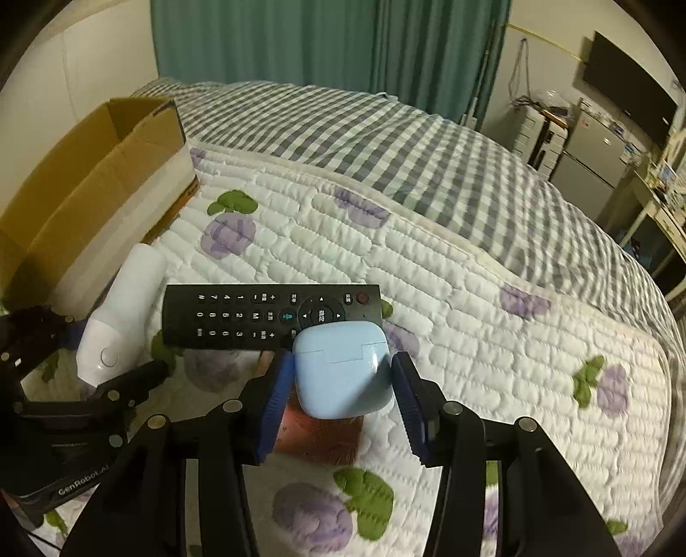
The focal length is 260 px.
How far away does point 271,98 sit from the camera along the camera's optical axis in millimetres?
322

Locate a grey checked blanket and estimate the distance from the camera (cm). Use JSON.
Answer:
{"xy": [386, 137], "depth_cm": 22.7}

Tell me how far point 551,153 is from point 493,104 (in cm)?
60.6

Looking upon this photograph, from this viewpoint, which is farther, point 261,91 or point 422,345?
point 261,91

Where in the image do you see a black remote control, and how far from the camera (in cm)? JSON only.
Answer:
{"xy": [270, 315], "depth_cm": 15.8}

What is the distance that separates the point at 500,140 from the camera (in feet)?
4.61

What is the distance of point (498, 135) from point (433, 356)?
77.13 inches

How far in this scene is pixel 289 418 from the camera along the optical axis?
0.14 meters

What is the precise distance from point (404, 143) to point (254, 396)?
0.24m

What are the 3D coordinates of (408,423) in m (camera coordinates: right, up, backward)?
(0.024, -0.048, -0.083)

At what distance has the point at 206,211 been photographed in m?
0.20

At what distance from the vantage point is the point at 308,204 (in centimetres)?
18.7

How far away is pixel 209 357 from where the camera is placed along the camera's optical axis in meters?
0.16

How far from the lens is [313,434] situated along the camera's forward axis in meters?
0.13

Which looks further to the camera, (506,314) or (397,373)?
(506,314)

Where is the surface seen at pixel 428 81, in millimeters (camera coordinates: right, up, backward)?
(627, 1506, -1418)

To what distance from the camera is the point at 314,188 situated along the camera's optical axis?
19.0 cm

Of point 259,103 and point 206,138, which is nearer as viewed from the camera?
point 206,138

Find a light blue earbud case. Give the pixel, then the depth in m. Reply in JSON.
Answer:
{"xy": [343, 364], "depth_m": 0.115}

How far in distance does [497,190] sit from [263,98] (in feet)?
1.18
